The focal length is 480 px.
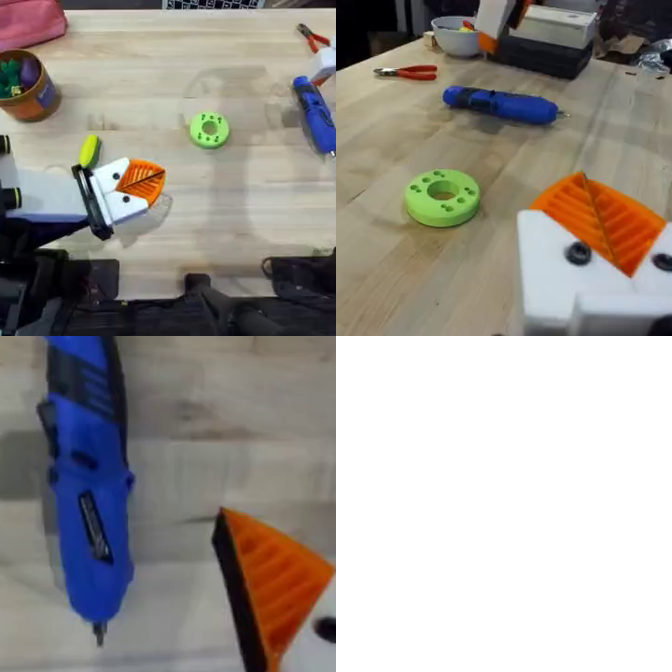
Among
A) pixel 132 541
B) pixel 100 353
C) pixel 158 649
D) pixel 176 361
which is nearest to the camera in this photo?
pixel 100 353

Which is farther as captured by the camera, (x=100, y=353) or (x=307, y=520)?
(x=307, y=520)

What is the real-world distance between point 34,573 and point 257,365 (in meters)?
0.211

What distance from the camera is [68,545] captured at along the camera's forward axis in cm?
29.4

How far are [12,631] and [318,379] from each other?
0.282 meters

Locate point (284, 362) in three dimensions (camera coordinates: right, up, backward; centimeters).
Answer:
(7.7, 9.6, -34.0)

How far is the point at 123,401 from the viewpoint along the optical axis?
0.286 meters

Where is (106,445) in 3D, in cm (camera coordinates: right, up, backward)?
(-3.7, 3.5, -28.3)

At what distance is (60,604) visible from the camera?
34.5cm

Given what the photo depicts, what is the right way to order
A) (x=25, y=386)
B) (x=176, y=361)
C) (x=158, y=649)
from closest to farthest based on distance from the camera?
(x=25, y=386), (x=176, y=361), (x=158, y=649)

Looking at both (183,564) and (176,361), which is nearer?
(176,361)

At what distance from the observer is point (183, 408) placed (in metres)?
0.329

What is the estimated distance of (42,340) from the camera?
0.949ft

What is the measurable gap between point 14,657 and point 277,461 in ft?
0.795

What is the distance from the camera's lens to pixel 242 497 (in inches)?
14.23

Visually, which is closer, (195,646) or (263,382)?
(263,382)

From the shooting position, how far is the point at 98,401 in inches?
10.82

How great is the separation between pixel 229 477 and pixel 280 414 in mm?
56

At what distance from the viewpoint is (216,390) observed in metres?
0.332

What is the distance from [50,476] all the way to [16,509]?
45mm

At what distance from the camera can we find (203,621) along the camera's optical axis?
0.385 meters

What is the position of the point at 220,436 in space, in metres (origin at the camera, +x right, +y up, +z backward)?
(0.035, 0.047, -0.342)

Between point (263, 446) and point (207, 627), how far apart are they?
14.7 cm
